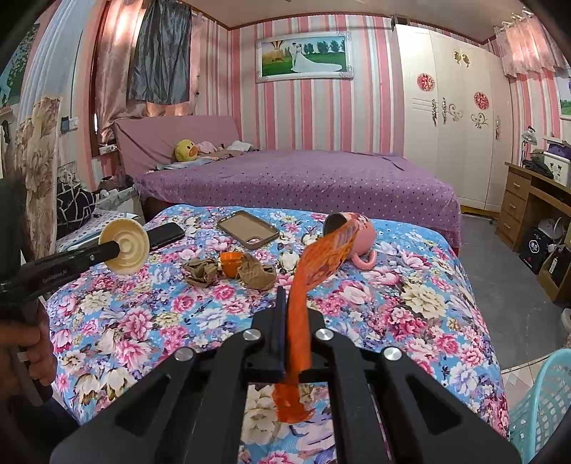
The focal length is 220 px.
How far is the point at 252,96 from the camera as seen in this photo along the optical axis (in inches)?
104.84

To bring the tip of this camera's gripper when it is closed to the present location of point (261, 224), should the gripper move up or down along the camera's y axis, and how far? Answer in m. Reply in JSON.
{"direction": "up", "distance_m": 0.058}

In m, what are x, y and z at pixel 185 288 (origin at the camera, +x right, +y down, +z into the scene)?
(-0.150, 0.081, 0.295)

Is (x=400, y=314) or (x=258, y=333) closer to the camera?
(x=258, y=333)

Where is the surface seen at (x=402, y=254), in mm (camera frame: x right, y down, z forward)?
(200, 35, 342)

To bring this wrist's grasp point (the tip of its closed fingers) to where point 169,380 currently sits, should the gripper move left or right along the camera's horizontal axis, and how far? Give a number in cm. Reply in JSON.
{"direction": "left", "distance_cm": 4.0}

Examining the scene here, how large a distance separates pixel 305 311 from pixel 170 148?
217.4cm

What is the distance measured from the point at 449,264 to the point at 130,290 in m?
0.550

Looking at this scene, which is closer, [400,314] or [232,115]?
[400,314]

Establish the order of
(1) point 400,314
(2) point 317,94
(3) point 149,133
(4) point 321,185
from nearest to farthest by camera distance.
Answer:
(1) point 400,314
(4) point 321,185
(3) point 149,133
(2) point 317,94

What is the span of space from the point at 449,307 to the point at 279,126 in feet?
9.932

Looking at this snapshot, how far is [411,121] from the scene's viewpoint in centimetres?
178.0

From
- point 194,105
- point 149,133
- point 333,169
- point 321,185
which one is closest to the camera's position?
point 321,185

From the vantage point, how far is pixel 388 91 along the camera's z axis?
7.078 ft

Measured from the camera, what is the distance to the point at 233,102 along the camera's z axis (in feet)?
9.056

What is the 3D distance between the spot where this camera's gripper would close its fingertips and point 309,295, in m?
0.162

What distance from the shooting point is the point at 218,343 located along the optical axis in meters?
0.210

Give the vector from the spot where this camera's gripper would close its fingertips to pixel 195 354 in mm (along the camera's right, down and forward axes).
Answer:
(-34, 7, -63)

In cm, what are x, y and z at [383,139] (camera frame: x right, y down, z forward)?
(125.8, -123.2, 246.6)

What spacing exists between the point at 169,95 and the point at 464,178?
3184 millimetres

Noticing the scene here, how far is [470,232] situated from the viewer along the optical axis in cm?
150.3

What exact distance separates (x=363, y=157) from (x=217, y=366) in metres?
2.059

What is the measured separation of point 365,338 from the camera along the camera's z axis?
0.694ft

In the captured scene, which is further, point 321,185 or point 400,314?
point 321,185

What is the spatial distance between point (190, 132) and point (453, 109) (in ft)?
9.412

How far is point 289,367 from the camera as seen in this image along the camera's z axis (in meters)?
0.072

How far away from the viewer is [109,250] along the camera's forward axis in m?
0.172
